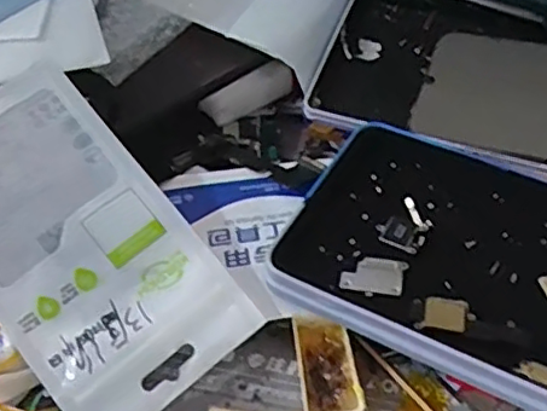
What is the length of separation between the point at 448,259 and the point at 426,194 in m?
0.035

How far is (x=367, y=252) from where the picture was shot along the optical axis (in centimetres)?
28.8

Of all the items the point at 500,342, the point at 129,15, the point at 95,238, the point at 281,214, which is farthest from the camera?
the point at 129,15

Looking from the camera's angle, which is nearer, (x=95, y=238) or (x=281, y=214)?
(x=95, y=238)

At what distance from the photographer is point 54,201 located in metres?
0.285

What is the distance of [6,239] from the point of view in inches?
11.04

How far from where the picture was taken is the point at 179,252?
281 mm

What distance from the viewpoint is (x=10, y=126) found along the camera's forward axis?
298 millimetres

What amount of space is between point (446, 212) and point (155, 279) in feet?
0.413

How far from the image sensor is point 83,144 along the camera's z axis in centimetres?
29.5

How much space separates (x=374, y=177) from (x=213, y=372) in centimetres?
11.1

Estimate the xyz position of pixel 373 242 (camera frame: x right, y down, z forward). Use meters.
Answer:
(0.042, 0.015, 0.291)

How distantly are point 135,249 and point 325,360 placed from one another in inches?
3.45

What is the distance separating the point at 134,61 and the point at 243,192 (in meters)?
0.083

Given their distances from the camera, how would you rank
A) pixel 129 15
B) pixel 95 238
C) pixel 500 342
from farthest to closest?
1. pixel 129 15
2. pixel 95 238
3. pixel 500 342

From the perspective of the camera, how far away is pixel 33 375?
276 mm

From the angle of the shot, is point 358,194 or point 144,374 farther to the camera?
point 358,194

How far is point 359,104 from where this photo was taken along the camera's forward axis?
355 millimetres

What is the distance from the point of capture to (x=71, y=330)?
0.272 meters

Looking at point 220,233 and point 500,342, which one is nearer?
point 500,342

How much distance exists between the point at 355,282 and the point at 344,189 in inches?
1.90

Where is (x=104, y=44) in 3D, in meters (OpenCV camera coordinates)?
(-0.079, -0.076, 0.332)

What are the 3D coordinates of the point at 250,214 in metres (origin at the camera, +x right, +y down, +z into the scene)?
(-0.010, 0.004, 0.312)
